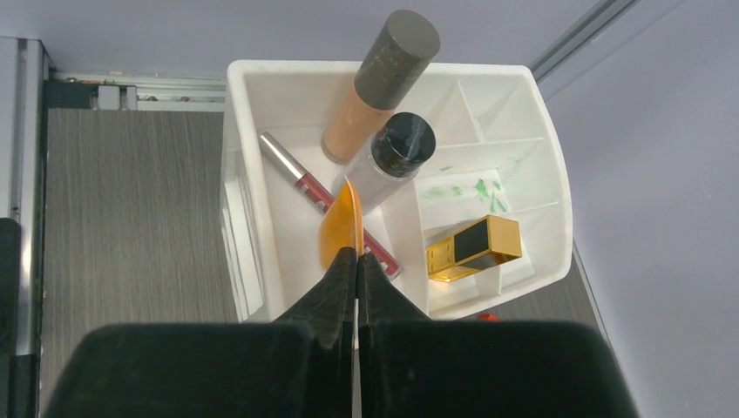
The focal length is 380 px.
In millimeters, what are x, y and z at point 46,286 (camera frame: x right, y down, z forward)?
(-306, 71, 359)

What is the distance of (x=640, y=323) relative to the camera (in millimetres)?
560

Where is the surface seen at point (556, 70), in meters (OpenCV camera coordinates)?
(0.332, -0.249, 0.648)

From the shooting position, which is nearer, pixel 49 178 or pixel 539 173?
pixel 539 173

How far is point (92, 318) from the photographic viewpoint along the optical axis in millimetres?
364

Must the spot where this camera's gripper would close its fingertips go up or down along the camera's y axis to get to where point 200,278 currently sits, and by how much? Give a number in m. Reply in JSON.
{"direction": "down", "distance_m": 0.053}

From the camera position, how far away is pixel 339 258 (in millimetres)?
130

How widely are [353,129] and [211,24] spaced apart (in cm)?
33.0

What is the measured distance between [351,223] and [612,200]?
58.9 cm

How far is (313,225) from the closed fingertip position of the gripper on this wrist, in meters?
0.111

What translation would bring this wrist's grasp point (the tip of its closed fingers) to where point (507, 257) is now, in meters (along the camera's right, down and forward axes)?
(0.086, 0.007, 0.069)

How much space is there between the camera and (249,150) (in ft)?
0.638

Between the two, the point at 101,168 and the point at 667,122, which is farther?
the point at 667,122

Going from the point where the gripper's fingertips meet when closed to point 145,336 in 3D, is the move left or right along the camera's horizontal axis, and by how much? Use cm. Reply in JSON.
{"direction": "left", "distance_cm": 1.6}

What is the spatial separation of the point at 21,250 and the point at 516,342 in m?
0.472

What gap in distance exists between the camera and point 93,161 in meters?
0.408

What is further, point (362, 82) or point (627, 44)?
point (627, 44)

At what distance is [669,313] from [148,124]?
2.405ft

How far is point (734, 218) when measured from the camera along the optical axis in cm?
45.6

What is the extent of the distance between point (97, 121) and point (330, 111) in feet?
1.063

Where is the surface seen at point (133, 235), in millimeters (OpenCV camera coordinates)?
(-247, 24, 400)

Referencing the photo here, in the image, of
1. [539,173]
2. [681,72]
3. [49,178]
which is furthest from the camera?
[681,72]

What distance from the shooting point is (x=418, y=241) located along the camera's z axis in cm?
24.0

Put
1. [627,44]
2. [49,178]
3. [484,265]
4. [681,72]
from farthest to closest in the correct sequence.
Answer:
[627,44], [681,72], [49,178], [484,265]

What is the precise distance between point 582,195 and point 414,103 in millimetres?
479

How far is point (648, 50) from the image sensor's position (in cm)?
52.2

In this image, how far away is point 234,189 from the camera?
0.296 metres
